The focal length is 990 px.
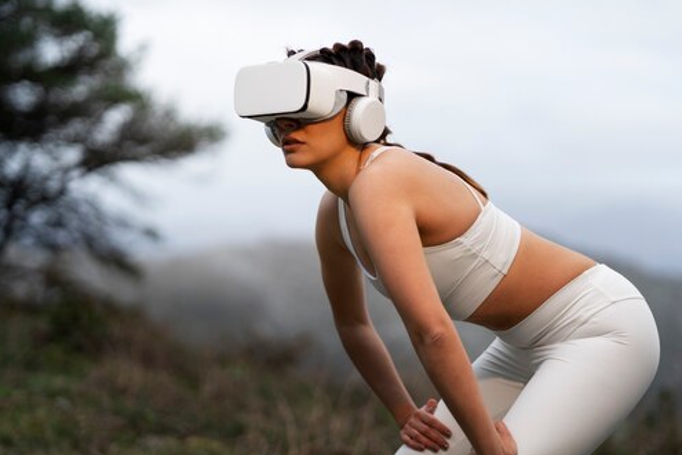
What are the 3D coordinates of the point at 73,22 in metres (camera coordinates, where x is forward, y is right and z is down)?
(12.38, -3.32, -2.54)

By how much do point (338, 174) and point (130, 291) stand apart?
452 inches

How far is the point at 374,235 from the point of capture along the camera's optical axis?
7.43 feet

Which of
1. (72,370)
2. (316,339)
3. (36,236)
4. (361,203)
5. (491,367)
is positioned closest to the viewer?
(361,203)

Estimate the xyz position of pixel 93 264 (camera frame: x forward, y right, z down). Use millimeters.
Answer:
(12985, -3237, 477)

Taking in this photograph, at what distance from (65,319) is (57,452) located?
13.1 ft

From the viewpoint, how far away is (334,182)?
2504 millimetres

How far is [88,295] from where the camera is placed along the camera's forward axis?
39.1 ft

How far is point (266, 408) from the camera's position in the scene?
7.22 metres

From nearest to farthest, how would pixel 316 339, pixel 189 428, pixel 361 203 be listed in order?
pixel 361 203 → pixel 189 428 → pixel 316 339

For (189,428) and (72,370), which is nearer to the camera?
(189,428)

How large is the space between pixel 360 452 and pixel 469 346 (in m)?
7.98

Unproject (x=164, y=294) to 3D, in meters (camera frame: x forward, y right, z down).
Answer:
(14.37, -2.55, 0.97)

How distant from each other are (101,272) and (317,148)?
11175mm

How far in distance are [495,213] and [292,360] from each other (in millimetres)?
7673

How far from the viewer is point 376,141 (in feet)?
8.58

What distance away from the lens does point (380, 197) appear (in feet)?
7.50

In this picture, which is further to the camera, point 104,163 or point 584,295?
point 104,163

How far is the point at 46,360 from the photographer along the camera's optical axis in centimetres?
831

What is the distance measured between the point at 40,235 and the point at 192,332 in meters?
2.68

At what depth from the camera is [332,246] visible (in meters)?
2.83

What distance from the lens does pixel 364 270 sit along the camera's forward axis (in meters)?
2.62

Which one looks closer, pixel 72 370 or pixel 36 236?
pixel 72 370
